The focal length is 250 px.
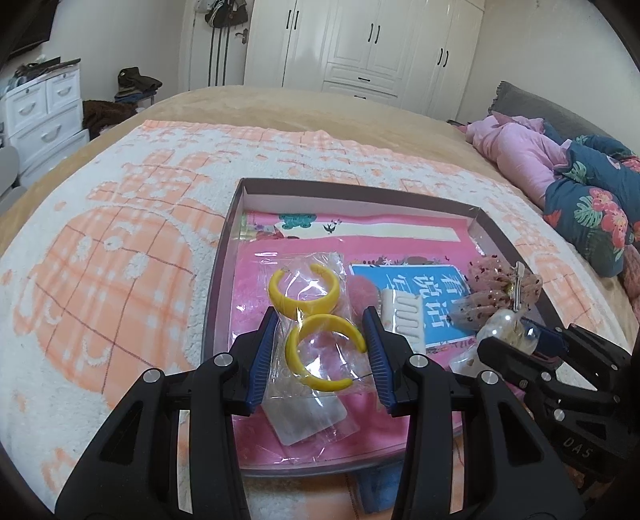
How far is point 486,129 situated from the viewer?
84.0 centimetres

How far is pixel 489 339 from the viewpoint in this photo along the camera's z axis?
112 mm

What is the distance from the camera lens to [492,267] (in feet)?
0.601

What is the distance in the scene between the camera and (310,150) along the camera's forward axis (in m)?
0.393

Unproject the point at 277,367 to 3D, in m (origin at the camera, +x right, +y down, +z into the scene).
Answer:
(-0.019, 0.051, 0.103)

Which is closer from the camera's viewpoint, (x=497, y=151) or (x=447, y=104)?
(x=497, y=151)

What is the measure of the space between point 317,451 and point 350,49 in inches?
106.68

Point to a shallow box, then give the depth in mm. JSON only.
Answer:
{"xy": [224, 256], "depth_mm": 157}

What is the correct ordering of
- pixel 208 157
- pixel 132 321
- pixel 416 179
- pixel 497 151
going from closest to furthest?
pixel 132 321
pixel 208 157
pixel 416 179
pixel 497 151

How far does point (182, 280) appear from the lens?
0.167 metres

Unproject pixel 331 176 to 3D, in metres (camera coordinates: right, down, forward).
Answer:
(0.017, -0.109, 0.334)

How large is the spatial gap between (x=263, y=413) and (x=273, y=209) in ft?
0.609

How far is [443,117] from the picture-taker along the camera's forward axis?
225.0 centimetres

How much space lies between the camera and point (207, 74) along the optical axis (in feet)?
7.126

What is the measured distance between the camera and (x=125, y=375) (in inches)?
4.10

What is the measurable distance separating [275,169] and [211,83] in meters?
3.053

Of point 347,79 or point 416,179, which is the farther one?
point 347,79

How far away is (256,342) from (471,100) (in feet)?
10.088
